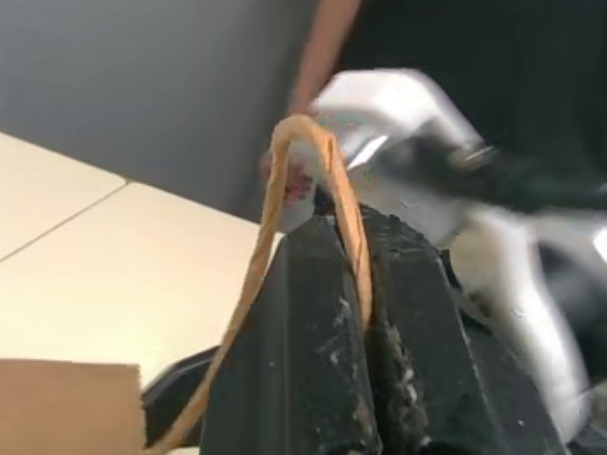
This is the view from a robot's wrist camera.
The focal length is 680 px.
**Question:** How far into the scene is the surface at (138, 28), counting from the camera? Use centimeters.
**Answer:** approx. 91.4 centimeters

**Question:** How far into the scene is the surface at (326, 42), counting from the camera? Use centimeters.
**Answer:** approx. 91.6 centimeters

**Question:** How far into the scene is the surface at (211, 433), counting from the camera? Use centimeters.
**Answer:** approx. 6.3 centimeters

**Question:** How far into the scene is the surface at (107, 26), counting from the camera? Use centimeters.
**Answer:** approx. 91.4 centimeters

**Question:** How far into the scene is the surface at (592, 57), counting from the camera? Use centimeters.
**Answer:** approx. 84.0 centimeters

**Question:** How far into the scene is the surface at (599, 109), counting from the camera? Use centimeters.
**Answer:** approx. 86.5 centimeters

